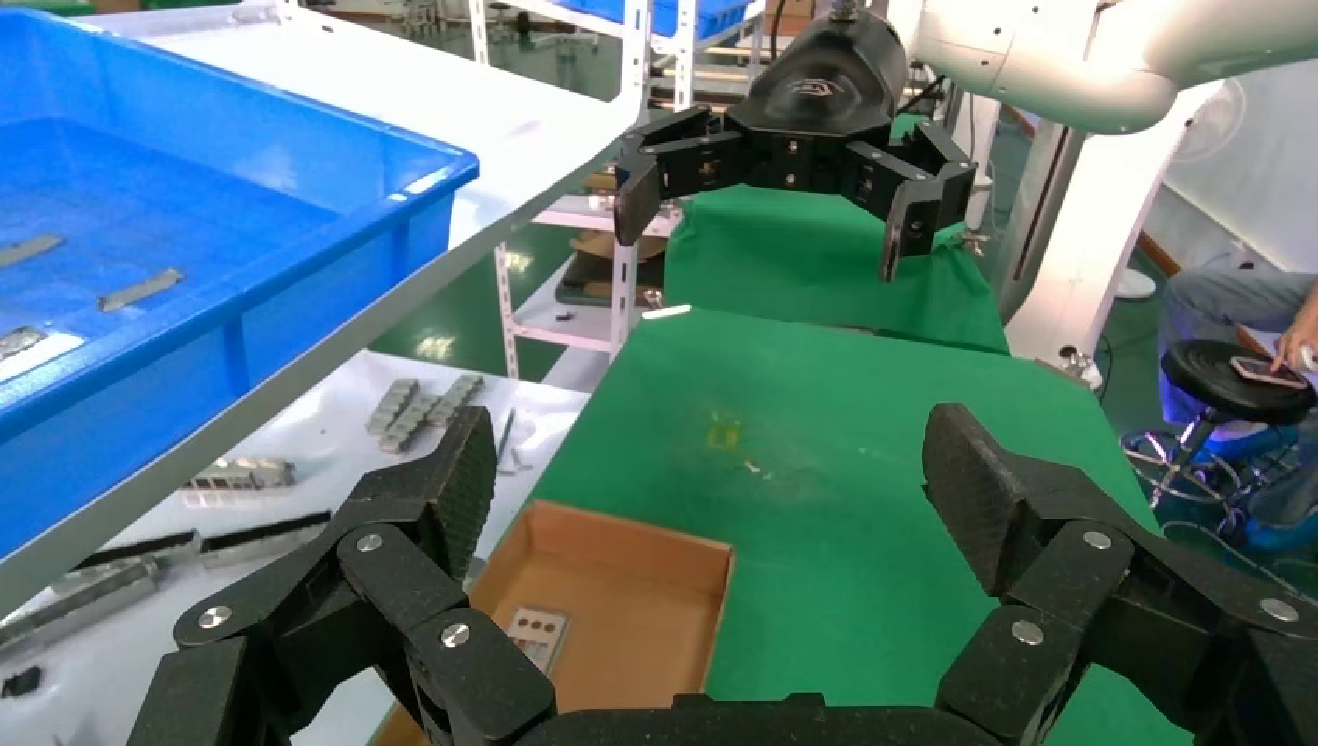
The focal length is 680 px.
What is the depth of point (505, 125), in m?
0.716
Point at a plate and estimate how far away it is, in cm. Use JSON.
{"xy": [536, 634], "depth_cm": 52.2}
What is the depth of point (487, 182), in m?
0.572
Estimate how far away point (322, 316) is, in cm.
34.7
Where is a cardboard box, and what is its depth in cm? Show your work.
Position in the image: (638, 583)
Endpoints: (474, 586), (714, 644)
Apparent span = √((714 − 474)² + (644 − 586)²) = 247 px
Real span ≈ 19.3 cm
Distance from the camera = focal length × real span / apparent span = 680 × 19.3 / 247 = 53.1 cm
